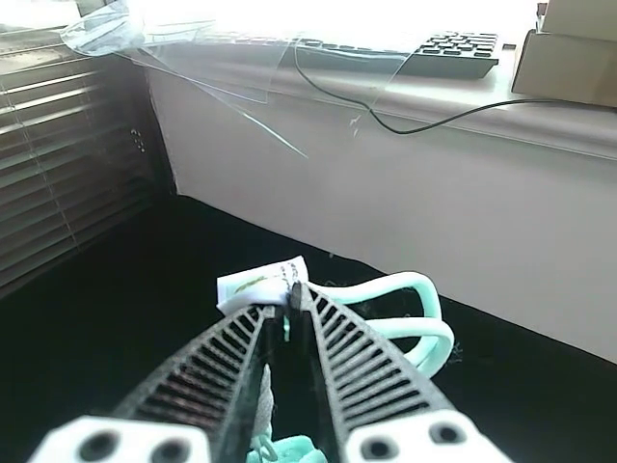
Please tell me whether the point at [519, 125] or the point at [467, 154] is farther from the camera. Answer: the point at [467, 154]
What depth does the camera see the point at [94, 127] at? Answer: about 25.1 inches
how far is the point at [94, 127] from the point at [467, 154] in real life Answer: about 20.1 inches
Less than 7.3 inches between the lens and the point at [547, 438]? Return a boolean. Answer: false
For the point at [346, 112] and the point at [370, 242], whose distance to the camera is larger? Answer: the point at [370, 242]
Please report the distance between the lens and the point at [266, 217]. Answer: about 25.9 inches
